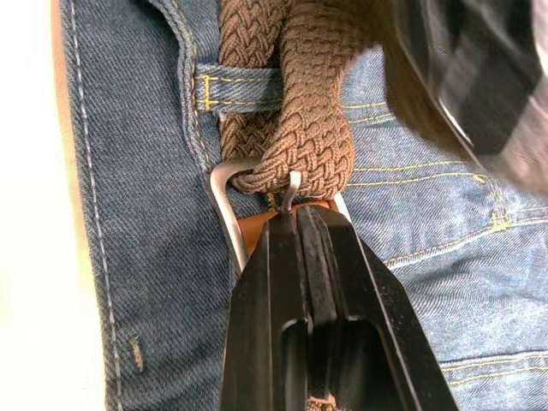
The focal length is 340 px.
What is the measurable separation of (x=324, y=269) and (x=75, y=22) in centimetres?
9.8

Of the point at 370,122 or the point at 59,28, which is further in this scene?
the point at 370,122

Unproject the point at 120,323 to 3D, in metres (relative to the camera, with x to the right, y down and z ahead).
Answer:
(-0.041, 0.032, 0.089)

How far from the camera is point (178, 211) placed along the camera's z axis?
0.329 feet

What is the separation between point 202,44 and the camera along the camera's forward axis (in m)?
0.104

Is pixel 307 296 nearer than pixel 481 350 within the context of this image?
Yes

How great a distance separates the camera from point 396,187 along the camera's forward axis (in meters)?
0.156

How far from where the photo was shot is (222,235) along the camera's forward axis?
0.349 ft

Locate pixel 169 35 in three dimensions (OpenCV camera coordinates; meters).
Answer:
(-0.033, -0.054, 0.106)

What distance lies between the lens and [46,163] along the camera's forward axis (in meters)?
0.088

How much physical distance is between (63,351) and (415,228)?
141mm

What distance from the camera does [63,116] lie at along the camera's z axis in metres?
0.091

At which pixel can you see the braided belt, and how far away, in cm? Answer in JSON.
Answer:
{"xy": [307, 128], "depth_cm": 9.8}

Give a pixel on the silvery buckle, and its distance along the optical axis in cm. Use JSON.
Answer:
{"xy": [224, 198], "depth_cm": 10.4}

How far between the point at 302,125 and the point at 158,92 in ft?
0.150

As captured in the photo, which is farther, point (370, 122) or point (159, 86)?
point (370, 122)

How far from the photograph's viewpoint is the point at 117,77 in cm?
9.7

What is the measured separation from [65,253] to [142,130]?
0.131ft

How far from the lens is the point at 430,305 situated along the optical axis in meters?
0.151
